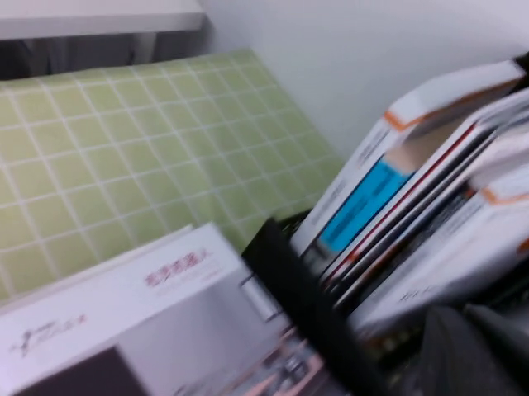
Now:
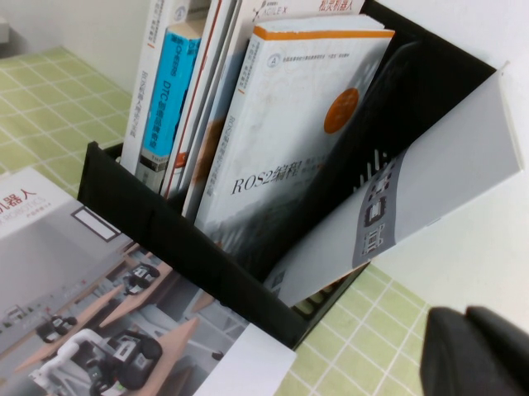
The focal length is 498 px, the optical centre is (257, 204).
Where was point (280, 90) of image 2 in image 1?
[484, 234]
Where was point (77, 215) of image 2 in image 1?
[243, 286]
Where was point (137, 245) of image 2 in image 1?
[292, 331]
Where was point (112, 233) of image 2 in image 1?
[271, 314]
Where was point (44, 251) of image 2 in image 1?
[212, 324]
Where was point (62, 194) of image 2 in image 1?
[234, 259]
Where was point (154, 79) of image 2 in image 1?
[350, 191]
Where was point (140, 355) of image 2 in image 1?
out of view
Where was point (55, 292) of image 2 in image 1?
[216, 374]
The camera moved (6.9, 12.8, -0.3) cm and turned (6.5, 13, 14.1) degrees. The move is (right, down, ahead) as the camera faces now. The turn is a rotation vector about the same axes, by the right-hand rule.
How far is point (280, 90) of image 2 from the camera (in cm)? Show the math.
In image 1: (484, 234)
Lens distortion: small
Corrected for the turn = (484, 234) rotated by (-6.5, -13, -14.1) degrees = (367, 247)
Disparity in y = 247 - 90 = 157 px
Pixels from centre = 247 - 204 = 43 px
Depth = (focal length * move down - pixels from centre * move ahead) / disparity = (498 * 12.8 - 43 * (-0.3)) / 157 = (6374.4 - (-12.9)) / 157 = 6387.3 / 157 = 40.7 cm
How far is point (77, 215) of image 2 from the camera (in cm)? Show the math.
In image 1: (243, 286)
Lens distortion: small
Corrected for the turn = (243, 286) rotated by (-6.5, -13, -14.1) degrees = (156, 364)
Disparity in y = 364 - 215 = 149 px
Pixels from centre = 364 - 204 = 160 px
Depth = (focal length * move down - pixels from centre * move ahead) / disparity = (498 * 12.8 - 160 * (-0.3)) / 149 = (6374.4 - (-48)) / 149 = 6422.4 / 149 = 43.1 cm
